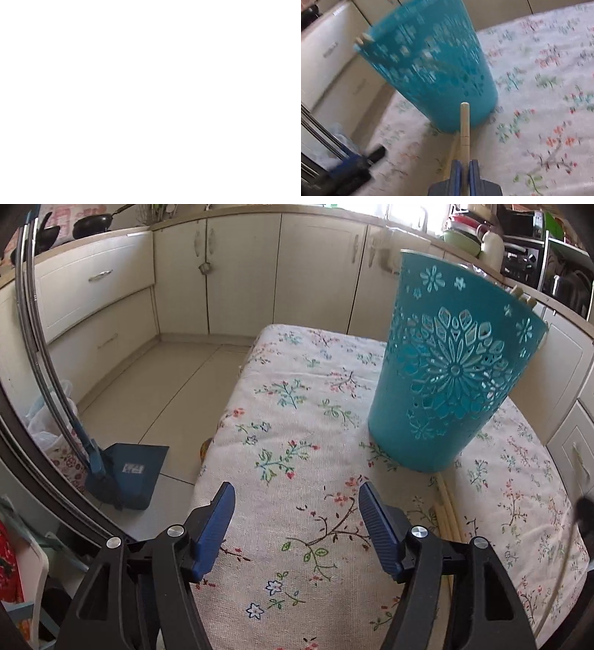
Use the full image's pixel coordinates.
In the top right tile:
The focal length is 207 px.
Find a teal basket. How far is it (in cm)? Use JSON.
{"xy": [432, 65], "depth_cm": 18.9}
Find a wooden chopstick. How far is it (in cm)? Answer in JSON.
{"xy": [464, 126], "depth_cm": 14.4}
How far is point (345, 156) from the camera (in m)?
0.693
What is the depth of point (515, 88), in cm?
27.1
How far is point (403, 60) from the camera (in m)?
0.179
